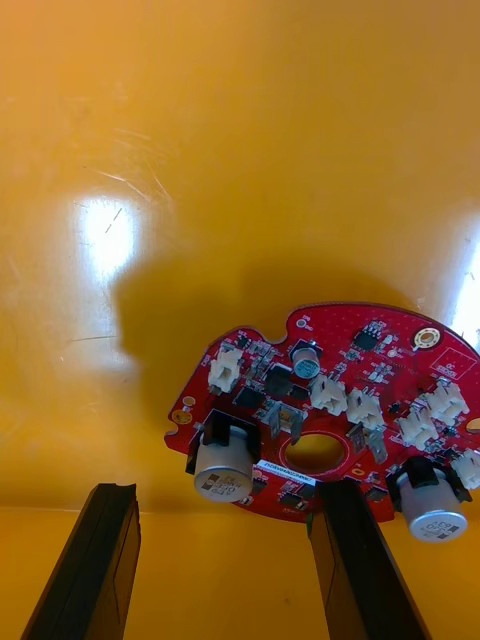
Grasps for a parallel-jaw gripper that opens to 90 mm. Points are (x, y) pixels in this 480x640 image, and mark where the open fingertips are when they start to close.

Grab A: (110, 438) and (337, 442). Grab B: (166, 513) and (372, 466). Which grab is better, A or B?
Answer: A

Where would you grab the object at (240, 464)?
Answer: [[159, 431], [282, 473]]

